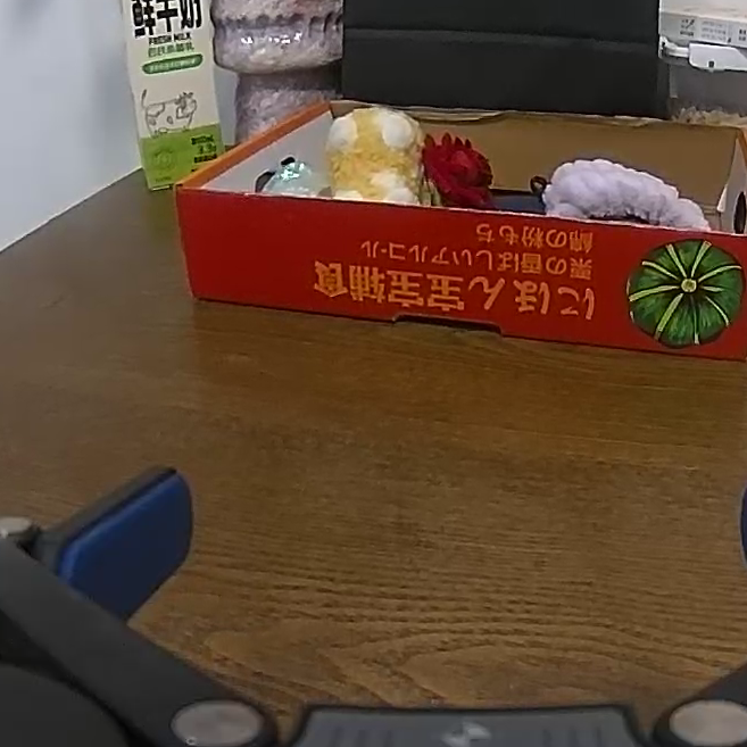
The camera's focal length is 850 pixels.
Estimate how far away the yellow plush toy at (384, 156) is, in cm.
49.6
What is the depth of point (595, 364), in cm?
41.7
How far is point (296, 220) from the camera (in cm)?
44.2
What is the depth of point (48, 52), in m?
0.85
